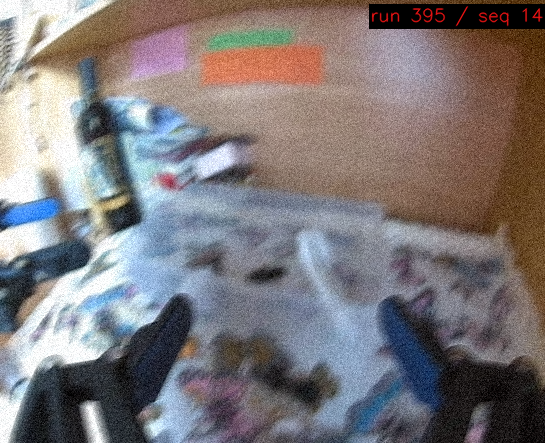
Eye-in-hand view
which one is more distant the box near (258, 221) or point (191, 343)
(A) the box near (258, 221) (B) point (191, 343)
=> (A)
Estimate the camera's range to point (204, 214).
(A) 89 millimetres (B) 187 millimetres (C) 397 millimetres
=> (C)
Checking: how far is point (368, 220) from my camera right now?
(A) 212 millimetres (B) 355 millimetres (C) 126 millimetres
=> (B)
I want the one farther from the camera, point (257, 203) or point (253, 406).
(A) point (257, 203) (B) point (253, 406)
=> (A)
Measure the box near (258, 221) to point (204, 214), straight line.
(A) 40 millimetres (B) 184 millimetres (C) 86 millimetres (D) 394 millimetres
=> (C)
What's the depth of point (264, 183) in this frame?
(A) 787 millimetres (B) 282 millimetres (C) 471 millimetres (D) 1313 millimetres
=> (C)
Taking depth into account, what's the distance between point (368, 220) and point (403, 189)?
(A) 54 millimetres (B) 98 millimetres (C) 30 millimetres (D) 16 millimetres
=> (B)
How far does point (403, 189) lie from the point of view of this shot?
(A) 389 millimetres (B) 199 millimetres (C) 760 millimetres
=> (A)
